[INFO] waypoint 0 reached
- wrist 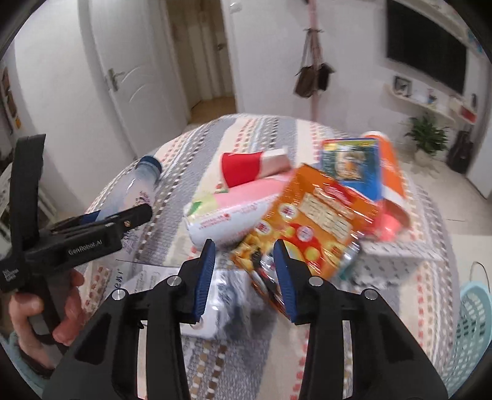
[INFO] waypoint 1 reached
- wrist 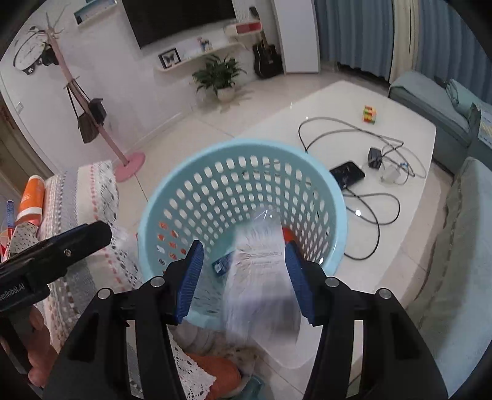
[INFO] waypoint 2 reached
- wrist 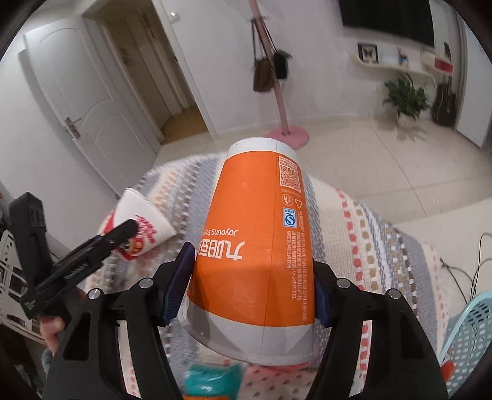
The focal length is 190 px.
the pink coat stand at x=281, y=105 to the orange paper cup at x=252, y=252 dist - 143.0 cm
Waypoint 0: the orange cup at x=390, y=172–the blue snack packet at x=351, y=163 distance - 7.2 cm
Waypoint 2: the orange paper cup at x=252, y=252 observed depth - 8.7 cm
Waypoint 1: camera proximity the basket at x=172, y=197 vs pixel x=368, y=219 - the basket at x=172, y=197
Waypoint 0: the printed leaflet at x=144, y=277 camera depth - 13.7 cm
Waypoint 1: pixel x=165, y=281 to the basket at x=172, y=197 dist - 22.5 cm
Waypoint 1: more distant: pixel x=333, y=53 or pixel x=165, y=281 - pixel x=333, y=53
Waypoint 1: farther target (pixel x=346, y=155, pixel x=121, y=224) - pixel x=121, y=224
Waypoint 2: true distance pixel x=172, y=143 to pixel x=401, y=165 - 231.2 cm
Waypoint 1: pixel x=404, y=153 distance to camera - 51.3 cm
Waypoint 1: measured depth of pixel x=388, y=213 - 41.8 cm
